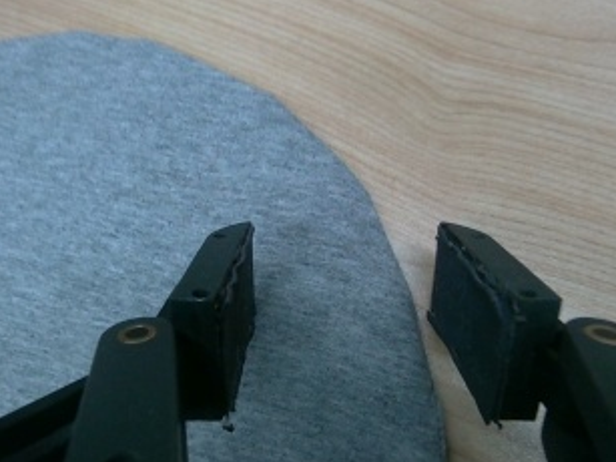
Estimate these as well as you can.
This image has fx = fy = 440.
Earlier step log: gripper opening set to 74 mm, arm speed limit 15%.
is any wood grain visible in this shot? Yes, wood grain is visible.
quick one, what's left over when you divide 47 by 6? The remainder is 5.
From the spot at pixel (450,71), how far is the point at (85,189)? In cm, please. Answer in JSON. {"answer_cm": 11.5}
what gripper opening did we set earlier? The gripper opening was set to 74 mm.
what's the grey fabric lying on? The grey fabric is lying on a light wood-grain surface.
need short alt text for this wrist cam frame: Gripper jaws over grey fabric on wood
